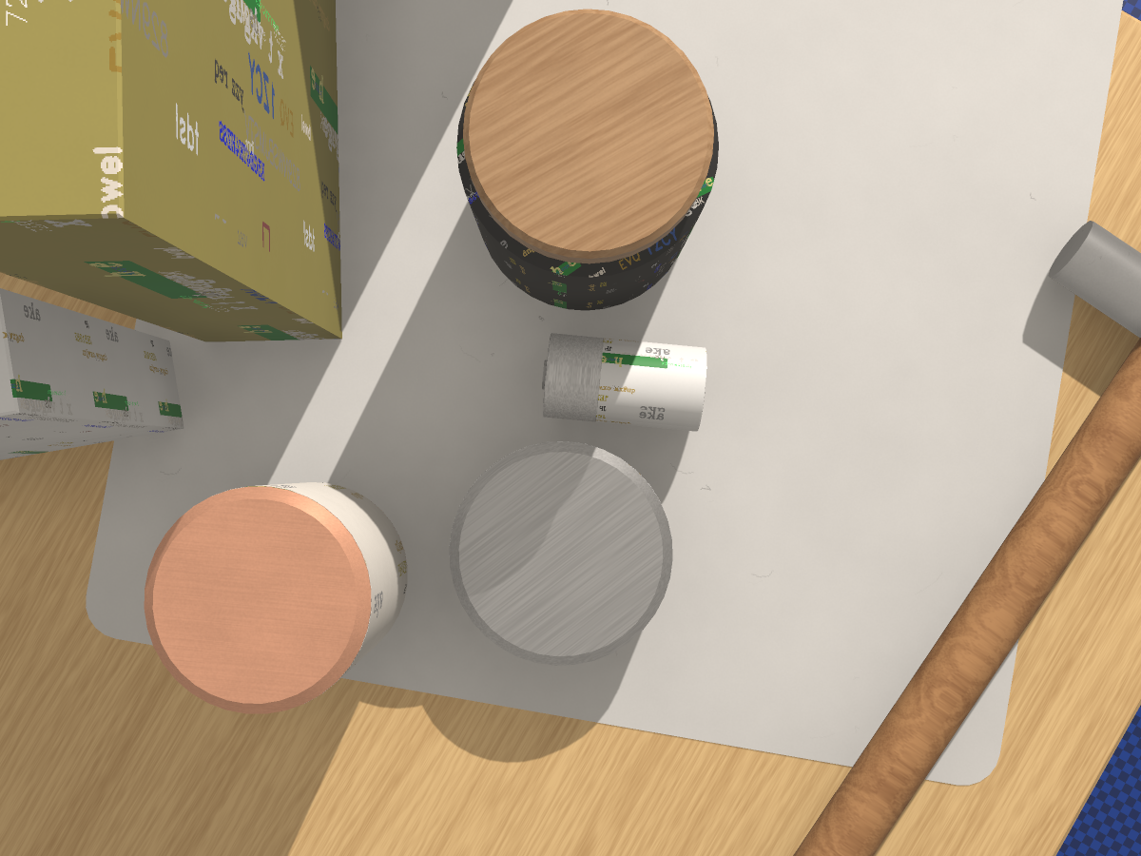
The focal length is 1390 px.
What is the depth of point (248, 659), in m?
0.447
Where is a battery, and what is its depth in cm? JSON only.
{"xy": [624, 381], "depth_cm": 52.7}
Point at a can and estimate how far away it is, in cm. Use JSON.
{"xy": [273, 593], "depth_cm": 44.8}
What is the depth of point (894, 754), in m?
0.532
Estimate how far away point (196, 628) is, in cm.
44.8
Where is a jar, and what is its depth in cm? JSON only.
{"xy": [587, 157], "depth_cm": 43.7}
